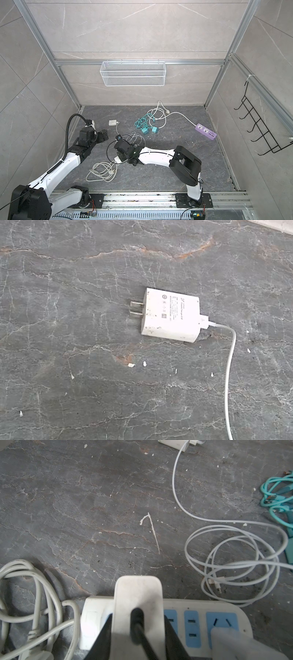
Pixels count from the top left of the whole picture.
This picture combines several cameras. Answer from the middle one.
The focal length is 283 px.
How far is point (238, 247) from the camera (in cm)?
39.7
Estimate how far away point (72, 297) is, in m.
0.309
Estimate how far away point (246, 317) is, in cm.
34.4
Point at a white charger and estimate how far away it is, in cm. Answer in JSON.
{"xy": [169, 318], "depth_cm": 28.9}
